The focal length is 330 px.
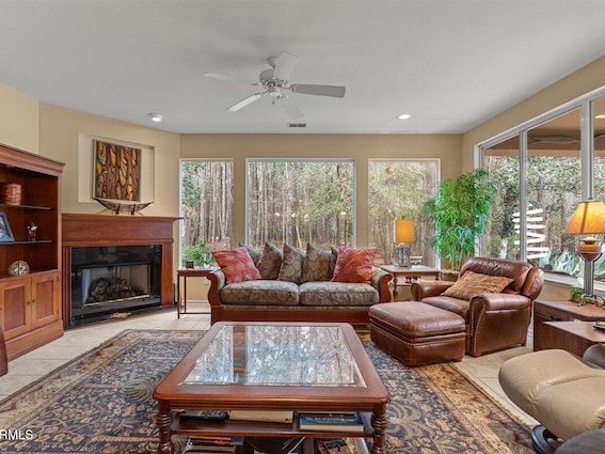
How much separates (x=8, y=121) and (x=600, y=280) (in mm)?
6148

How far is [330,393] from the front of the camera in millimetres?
1516

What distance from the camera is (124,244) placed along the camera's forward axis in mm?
4338

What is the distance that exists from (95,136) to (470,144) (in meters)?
5.37

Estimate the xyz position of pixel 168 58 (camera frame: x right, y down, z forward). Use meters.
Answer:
(-1.18, -1.48, 2.87)

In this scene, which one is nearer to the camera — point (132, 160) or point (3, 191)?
point (3, 191)

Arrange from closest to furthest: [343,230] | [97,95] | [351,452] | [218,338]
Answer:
[351,452]
[218,338]
[97,95]
[343,230]

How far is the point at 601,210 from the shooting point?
2699 mm

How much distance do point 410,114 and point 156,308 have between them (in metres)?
4.36

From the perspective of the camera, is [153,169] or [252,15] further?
[153,169]

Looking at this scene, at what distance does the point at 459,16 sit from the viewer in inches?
93.7

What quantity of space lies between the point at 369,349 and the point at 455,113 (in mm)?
3169

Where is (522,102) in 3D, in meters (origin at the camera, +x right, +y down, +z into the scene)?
(2.55, -1.45, 3.98)

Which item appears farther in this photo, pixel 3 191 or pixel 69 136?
pixel 69 136

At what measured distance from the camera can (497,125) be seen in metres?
4.45

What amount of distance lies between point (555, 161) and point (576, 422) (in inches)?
124

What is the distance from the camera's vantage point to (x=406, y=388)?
98.8 inches

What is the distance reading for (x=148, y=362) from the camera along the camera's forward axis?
287 centimetres

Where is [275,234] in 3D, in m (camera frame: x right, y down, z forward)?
(-0.43, 0.12, 5.26)

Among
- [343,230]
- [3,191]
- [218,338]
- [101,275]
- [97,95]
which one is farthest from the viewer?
[343,230]

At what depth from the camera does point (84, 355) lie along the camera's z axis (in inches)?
118

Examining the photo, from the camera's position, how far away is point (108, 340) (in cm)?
343

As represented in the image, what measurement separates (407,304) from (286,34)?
2.64 m
